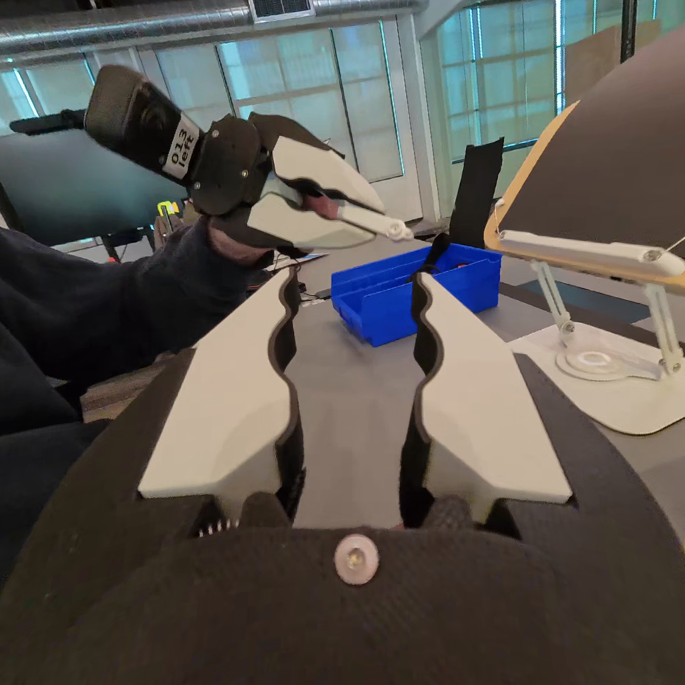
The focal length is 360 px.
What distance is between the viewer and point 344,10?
382.3 centimetres

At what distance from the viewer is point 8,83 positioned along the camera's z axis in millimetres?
3959

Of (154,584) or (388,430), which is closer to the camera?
(154,584)

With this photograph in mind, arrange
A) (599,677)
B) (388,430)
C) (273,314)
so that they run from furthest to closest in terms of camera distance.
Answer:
1. (388,430)
2. (273,314)
3. (599,677)

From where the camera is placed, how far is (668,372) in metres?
0.396

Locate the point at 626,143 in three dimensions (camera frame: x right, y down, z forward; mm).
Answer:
(316, -223, 372)

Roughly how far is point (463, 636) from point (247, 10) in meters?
5.157

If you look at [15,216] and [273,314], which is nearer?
[273,314]

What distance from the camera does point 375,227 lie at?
0.735ft

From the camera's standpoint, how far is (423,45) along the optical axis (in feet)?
14.708

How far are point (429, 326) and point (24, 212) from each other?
4.501 meters

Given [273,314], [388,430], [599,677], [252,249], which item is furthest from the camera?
[388,430]

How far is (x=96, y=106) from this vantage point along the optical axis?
0.186 metres

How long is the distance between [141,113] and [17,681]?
9.17 inches

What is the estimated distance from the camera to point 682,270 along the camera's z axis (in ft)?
0.945

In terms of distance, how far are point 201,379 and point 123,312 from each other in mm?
407

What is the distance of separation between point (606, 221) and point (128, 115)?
424 mm

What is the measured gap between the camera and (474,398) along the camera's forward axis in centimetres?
8.0

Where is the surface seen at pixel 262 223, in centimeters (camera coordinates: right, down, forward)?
(-5.6, -8.5, 25.0)

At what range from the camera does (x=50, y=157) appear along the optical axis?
3200mm

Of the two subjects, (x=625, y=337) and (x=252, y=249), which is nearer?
(x=252, y=249)

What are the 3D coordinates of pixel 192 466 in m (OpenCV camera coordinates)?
(-0.027, 0.022, 0.069)

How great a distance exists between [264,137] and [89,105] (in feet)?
0.333
